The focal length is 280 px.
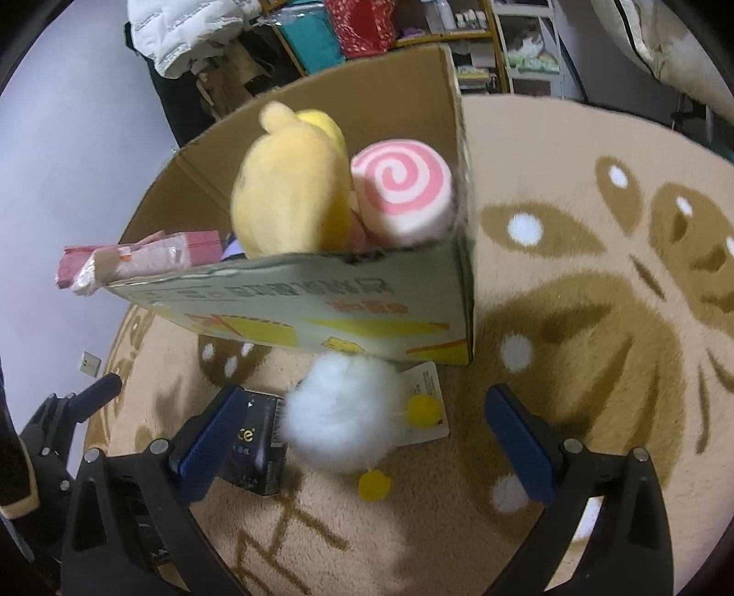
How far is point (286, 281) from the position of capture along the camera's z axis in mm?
74

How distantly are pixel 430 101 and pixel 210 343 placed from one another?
0.253 m

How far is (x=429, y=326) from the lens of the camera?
93 mm

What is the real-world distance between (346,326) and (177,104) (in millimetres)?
1123

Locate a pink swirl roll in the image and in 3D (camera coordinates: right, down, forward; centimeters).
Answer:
(401,190), at (1.8, -5.7, 13.3)

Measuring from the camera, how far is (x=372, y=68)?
123mm

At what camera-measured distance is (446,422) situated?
0.406ft

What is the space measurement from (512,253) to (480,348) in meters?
0.066

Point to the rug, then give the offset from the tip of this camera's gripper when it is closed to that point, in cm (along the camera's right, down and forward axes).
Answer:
(596,284), offset (13.9, -4.8, 0.1)

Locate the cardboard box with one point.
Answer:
(320,316)

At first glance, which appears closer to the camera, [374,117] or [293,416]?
[293,416]

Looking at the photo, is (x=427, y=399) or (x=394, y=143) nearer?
(x=427, y=399)

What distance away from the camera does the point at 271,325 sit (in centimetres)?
12.5

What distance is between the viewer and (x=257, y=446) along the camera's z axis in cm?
14.3

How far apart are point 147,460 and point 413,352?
0.115 metres

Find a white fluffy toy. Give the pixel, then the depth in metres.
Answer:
(341, 412), 0.109 metres

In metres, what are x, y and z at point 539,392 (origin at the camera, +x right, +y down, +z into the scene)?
(0.090, 0.045, 0.122)

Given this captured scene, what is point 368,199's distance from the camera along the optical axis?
138 millimetres

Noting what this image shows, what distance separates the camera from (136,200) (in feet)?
2.641

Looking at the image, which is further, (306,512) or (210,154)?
(210,154)

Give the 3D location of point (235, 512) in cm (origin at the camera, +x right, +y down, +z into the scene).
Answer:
(-9.3, 14.8, 14.5)
